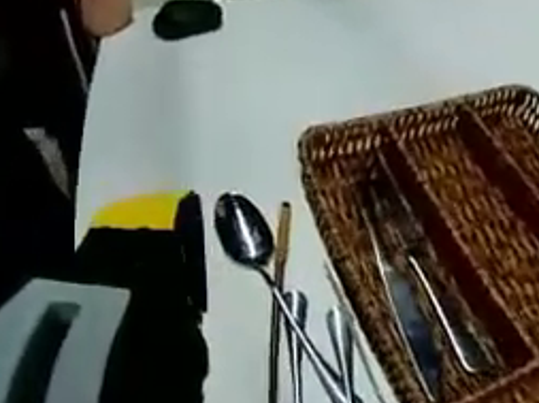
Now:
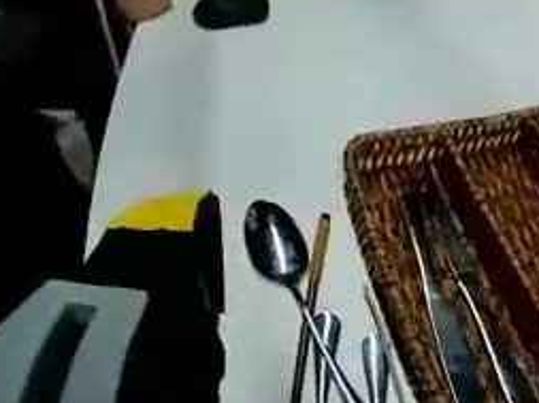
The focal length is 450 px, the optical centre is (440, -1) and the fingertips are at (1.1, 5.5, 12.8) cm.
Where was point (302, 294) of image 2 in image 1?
[270, 275]
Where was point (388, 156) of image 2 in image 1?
[338, 146]
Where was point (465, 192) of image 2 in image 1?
[408, 174]
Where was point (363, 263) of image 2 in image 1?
[322, 243]
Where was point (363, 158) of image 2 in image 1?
[316, 149]
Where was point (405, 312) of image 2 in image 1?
[361, 282]
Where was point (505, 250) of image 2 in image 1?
[446, 223]
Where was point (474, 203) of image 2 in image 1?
[417, 184]
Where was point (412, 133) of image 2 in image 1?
[358, 123]
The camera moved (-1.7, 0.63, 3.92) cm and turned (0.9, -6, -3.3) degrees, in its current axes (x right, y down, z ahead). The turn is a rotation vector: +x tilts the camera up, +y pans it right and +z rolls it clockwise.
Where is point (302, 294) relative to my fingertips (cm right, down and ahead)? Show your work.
Match in image 1: (270, 275)
Lens distortion: too large to triangulate
Estimated depth ≈ 25.2 cm
Right of the camera ≈ -9.6 cm
Down from the camera ≈ 20.5 cm
From the fingertips = (right, down, depth) - fingertips = (-9.6, 20.5, 25.2) - (1.1, 5.5, 12.8) = (-10.7, 15.0, 12.4) cm
Between the fingers? no
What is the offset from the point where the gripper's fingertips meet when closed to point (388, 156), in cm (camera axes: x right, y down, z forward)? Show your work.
Match in image 1: (338, 146)
Lens distortion: too large to triangulate
Estimated depth ≈ 35.9 cm
Right of the camera ≈ -4.3 cm
Down from the camera ≈ 13.2 cm
From the fingertips = (right, down, depth) - fingertips = (-4.3, 13.2, 35.9) - (1.1, 5.5, 12.8) = (-5.4, 7.7, 23.1) cm
Between the fingers? no
